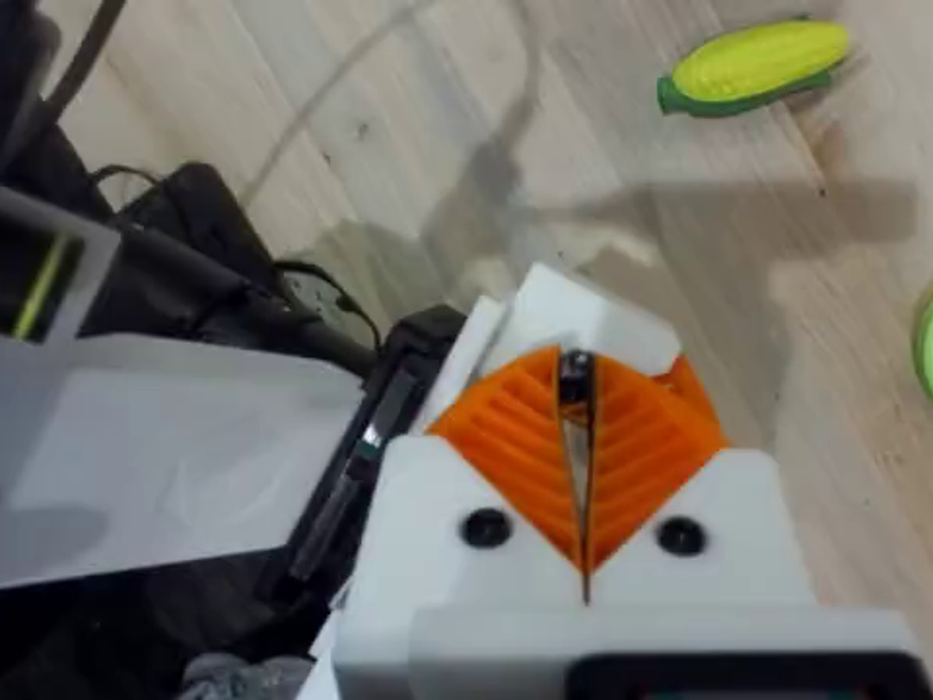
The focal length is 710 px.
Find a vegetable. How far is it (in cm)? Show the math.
Pixel: (755, 63)
Edges: (658, 98), (848, 36)
Apparent span = sqrt((848 - 658)**2 + (98 - 36)**2) = 200 px
Physical span ~ 9.4 cm
Distance from the camera = focal length * physical span / apparent span = 710 * 9.4 / 200 = 33.4 cm
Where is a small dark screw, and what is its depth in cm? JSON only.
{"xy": [574, 376], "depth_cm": 17.4}
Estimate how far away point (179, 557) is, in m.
0.182
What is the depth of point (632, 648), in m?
0.095
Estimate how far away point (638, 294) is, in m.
0.394
